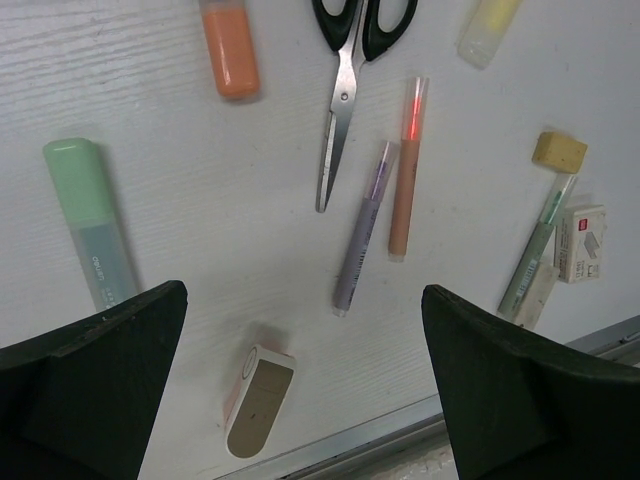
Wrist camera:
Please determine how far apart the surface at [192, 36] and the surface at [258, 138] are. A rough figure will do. ~64 millimeters
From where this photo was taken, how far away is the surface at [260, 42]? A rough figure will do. About 220 millimeters.
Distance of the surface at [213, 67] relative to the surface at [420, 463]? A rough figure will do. I'd say 332 millimeters.
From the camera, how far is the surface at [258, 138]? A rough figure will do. Maybe 231 millimeters.
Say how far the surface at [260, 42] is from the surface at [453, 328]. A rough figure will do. Around 188 millimeters, point to point.
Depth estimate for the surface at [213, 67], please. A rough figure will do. I'd say 207 millimeters.
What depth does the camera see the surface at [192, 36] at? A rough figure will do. Somewhere near 211 millimeters.
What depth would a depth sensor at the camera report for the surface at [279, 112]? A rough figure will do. About 231 millimeters from the camera.
